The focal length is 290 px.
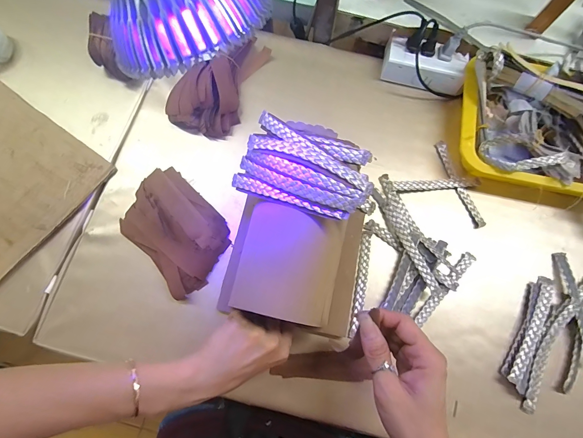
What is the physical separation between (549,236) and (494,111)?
19.5cm

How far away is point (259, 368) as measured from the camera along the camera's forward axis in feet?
0.94

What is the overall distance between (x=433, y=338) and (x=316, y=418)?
0.554ft

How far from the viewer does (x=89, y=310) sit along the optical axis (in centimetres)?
36.5

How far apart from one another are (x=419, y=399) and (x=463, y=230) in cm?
26.2

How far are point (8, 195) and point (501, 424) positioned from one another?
2.225 ft

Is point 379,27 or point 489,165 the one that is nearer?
point 489,165

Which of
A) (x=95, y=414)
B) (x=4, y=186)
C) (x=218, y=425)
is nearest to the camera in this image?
(x=95, y=414)

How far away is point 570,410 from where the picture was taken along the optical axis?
0.34 m

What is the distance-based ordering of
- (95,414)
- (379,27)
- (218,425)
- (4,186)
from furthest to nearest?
(379,27) > (4,186) > (218,425) > (95,414)

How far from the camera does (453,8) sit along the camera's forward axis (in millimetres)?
470

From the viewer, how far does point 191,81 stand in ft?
1.31

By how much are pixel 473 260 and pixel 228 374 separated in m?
0.33

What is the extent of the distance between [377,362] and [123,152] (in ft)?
1.38

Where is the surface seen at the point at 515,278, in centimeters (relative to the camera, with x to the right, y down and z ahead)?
(30.1, 7.9, 39.1)

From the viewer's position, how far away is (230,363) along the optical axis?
27.4 centimetres

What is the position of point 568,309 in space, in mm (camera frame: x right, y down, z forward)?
(341, 111, 357)

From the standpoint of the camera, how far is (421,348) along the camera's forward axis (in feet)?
0.80

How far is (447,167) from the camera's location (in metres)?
0.42

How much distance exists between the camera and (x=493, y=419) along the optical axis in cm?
33.5

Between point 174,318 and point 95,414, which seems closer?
point 95,414

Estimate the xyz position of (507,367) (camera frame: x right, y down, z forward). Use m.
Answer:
(0.258, 0.176, 0.345)
